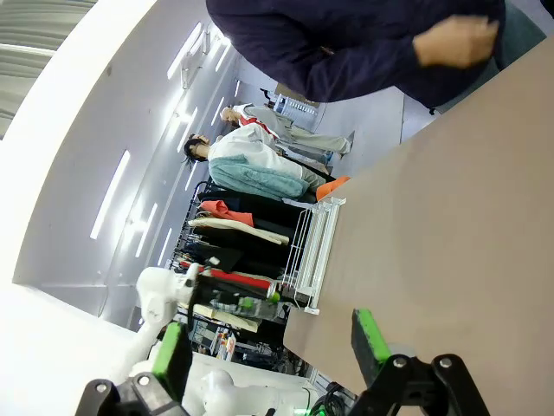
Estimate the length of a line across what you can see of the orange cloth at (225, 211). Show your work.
Physical size ≈ 34.4 cm
Opposite edges: (204, 202), (253, 224)
Size in pixels = sqrt((253 - 204)^2 + (224 - 202)^2) = 54 px
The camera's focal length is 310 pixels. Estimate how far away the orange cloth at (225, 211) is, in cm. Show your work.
Distance = focal length * physical size / size in pixels = 310 * 34.4 / 54 = 197.5 cm
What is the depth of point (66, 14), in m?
1.960
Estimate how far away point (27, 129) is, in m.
1.690
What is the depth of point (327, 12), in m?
0.513
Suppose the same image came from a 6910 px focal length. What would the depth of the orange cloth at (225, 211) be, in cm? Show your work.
Distance = focal length * physical size / size in pixels = 6910 * 34.4 / 54 = 4401.9 cm
